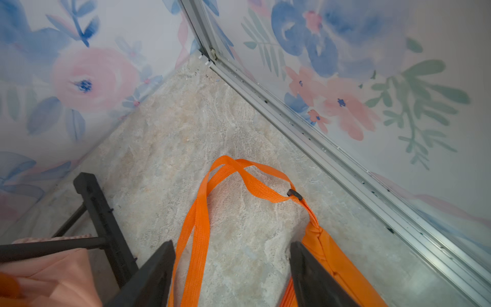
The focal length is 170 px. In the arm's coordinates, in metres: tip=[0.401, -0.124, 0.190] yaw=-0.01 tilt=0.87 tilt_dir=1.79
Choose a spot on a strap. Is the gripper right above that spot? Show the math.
Strap: pixel (197, 220)
Spot straight below the gripper: (266, 236)
Offset right in the picture ≈ -0.106 m
Offset up in the picture ≈ 0.021 m
Picture right, in the arm's axes = (cos(yaw), sin(yaw)) = (cos(-0.01), sin(-0.01)) = (1.000, -0.010)
Picture up, in the arm's axes = (-sin(yaw), cos(yaw)) = (0.010, 1.000)
Move = offset right · picture right + offset up · picture up = -0.106 · (1.000, -0.010) + 0.021 · (0.010, 1.000) = (-0.106, 0.022) m
Target = tip + move = (0.401, -0.124) + (-0.106, 0.022) = (0.295, -0.102) m
Length of the move = √((-0.106)² + 0.022²) = 0.108 m
Lined up (within 0.02 m)? 0.108 ≥ 0.02, so no
